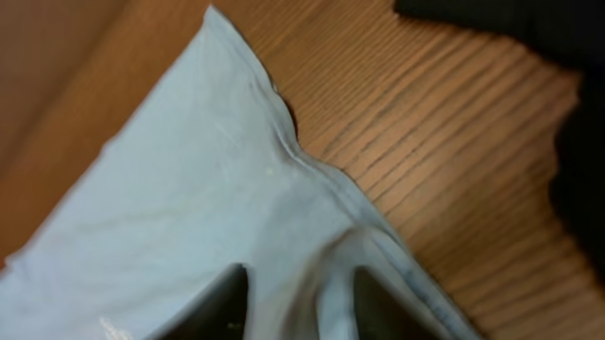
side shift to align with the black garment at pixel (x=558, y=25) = 13.3 cm to the right
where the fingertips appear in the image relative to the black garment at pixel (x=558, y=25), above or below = below
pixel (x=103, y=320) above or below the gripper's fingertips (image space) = below
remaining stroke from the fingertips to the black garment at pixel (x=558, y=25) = 10.3 cm
